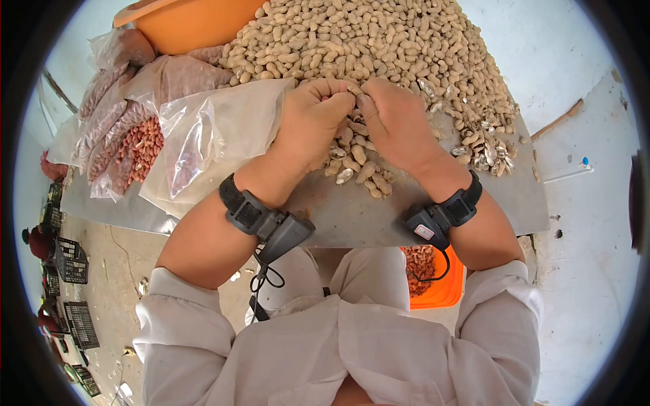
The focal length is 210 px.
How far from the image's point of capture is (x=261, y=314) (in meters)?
0.429

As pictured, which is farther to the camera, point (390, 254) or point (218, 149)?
point (390, 254)

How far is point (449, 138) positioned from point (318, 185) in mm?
250

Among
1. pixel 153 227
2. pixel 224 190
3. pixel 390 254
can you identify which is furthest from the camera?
pixel 390 254

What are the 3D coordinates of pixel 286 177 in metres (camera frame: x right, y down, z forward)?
(-0.042, -0.025, 0.203)

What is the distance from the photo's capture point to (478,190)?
7.76 inches

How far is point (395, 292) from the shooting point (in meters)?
0.471

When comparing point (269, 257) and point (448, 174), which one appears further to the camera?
point (269, 257)

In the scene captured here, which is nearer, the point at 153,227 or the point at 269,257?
the point at 269,257

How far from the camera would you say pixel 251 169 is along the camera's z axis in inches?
7.56

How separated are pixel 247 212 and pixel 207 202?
5.0 cm

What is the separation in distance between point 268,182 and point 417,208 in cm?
17.2

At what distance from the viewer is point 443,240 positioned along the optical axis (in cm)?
23.4

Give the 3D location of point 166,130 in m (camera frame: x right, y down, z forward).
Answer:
(-0.271, -0.120, 0.252)

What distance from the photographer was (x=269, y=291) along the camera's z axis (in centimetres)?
46.3

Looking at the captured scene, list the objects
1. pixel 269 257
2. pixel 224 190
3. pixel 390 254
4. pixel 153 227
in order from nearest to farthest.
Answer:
pixel 224 190, pixel 269 257, pixel 153 227, pixel 390 254

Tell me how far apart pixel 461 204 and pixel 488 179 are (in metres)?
0.184

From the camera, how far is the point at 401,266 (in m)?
0.531

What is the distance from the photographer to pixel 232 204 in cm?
18.7

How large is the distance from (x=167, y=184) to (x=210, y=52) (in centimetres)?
29.0

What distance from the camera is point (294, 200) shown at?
10.60 inches

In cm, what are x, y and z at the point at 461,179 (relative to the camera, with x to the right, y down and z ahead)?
(14.7, -2.5, 19.6)

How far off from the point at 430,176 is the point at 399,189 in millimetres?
78
